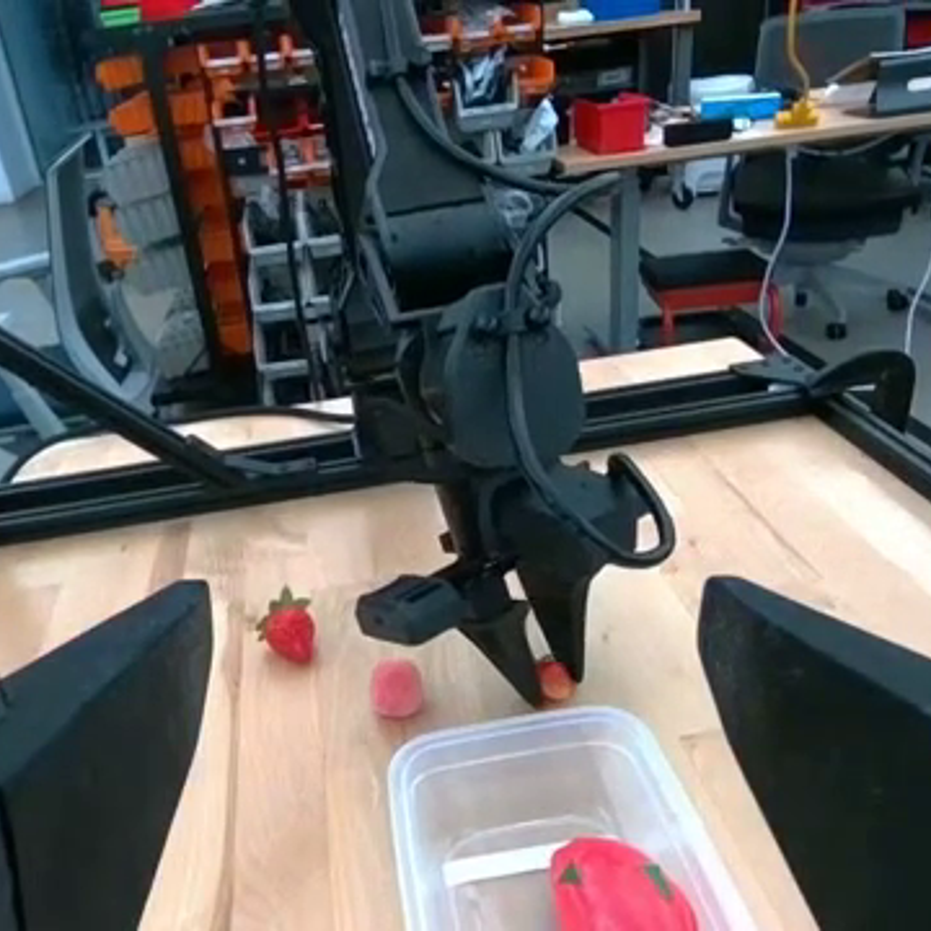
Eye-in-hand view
Ranked by vertical place in the image, with rank 1 nearest the top edge, which of the red toy fruit at x=619, y=893 or the smooth red toy strawberry at x=285, y=629 has the lower-numbered rank? The smooth red toy strawberry
Suppose the smooth red toy strawberry at x=285, y=629 and the red toy fruit at x=619, y=893 were shifted, keeping their distances from the camera, so it looked straight through both. Which would be at the back, the red toy fruit at x=619, y=893 or the smooth red toy strawberry at x=285, y=629? The smooth red toy strawberry
Would a person facing the camera need to reach to their right to get the red toy fruit at x=619, y=893? No
In a per-half count of items, which half's total, right or left, does the red toy fruit at x=619, y=893 add to? Right
From the camera's view, which side of the gripper, left or right, is the same side the smooth red toy strawberry at x=285, y=629 is on? Left
Scrolling through this picture from its upper end, which of the red toy fruit at x=619, y=893 or the smooth red toy strawberry at x=285, y=629 do you come across first? The smooth red toy strawberry
